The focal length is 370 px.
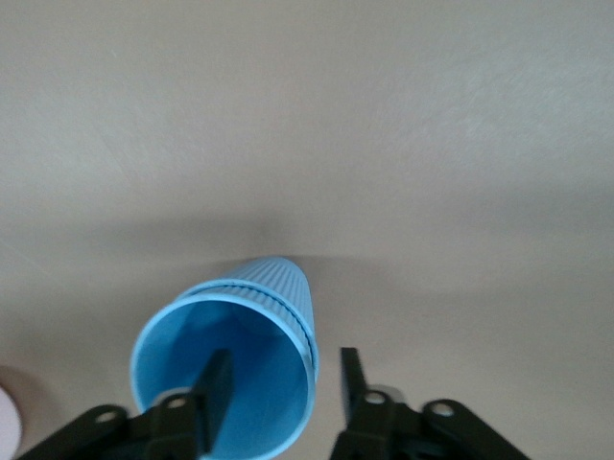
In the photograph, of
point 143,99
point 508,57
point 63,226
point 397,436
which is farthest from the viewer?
point 63,226

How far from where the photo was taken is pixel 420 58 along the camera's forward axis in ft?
0.804

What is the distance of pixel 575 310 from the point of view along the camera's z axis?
26.4 centimetres

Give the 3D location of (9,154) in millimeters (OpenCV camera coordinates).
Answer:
(-234, -60, 287)

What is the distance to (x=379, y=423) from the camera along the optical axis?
0.334ft

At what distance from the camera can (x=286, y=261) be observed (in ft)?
0.887

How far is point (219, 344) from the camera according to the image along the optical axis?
0.747 feet

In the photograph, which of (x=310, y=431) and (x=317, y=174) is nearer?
(x=317, y=174)

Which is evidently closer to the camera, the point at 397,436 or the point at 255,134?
the point at 397,436

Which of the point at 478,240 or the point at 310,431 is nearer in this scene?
the point at 478,240

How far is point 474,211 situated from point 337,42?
5.87 inches

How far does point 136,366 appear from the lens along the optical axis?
155 mm

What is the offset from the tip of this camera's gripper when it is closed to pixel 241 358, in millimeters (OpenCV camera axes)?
(-32, 20, 66)

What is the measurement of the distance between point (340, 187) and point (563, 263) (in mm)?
166

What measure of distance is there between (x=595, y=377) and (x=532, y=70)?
22.4cm

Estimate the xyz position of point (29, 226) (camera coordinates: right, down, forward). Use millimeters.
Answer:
(-226, -4, 296)

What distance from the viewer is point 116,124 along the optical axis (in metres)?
0.274

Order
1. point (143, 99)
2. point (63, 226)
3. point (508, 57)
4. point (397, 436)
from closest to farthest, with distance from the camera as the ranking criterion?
point (397, 436)
point (508, 57)
point (143, 99)
point (63, 226)

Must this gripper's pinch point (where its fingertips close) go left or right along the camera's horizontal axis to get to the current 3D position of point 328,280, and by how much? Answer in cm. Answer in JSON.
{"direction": "right", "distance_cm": 2.5}

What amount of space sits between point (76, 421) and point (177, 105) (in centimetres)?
21.9

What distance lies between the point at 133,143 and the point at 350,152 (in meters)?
0.161

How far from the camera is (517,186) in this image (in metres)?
0.253

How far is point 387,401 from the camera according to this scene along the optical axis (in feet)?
0.372

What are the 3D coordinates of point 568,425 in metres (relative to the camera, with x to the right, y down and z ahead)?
(0.196, 0.147, 0.279)

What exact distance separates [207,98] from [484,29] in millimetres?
191

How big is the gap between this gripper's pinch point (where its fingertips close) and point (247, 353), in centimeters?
8.2

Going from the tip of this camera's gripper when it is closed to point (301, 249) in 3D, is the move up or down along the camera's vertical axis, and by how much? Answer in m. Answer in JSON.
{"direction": "up", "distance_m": 0.046}
